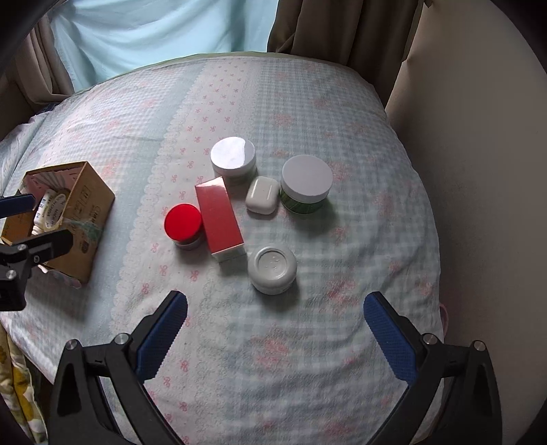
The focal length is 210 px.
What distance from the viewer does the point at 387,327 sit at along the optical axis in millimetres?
83

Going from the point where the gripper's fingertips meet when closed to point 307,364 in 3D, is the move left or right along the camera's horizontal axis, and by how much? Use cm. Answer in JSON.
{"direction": "right", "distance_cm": 4.0}

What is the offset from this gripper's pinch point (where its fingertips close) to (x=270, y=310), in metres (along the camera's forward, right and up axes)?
(0.116, -0.004, -0.056)

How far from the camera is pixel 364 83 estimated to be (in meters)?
0.50

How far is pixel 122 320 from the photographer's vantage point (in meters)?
0.22

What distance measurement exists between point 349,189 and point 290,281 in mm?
186

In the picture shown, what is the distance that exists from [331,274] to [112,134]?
0.56 metres

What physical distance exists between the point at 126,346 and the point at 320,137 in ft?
1.33

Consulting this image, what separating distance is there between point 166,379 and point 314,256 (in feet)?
0.86

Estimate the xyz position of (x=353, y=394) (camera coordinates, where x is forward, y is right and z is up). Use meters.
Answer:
(0.200, 0.104, -0.209)

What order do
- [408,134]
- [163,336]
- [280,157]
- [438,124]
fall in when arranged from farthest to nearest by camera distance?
[408,134], [438,124], [280,157], [163,336]

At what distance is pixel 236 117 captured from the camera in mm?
375

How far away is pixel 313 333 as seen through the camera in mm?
234

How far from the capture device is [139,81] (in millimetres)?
447

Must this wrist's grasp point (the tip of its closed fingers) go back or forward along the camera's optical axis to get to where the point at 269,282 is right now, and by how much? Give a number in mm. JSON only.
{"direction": "forward", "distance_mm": 93}

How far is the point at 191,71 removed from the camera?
45.8 centimetres

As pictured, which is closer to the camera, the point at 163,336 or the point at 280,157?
the point at 163,336

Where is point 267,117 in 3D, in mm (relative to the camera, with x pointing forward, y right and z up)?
(377, -12, 236)

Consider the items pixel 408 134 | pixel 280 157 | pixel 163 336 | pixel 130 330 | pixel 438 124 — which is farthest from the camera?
pixel 408 134

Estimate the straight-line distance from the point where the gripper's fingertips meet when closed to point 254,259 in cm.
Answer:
10.7

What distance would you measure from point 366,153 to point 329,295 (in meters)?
0.28

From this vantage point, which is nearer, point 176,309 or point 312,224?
point 176,309

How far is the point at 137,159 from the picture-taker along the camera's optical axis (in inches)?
13.07

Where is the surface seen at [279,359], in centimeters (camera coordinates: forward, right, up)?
(21.8, 0.7, -14.9)

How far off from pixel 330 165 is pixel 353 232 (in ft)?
0.41

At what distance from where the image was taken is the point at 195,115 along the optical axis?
0.38 m

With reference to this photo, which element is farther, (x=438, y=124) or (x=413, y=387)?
(x=438, y=124)
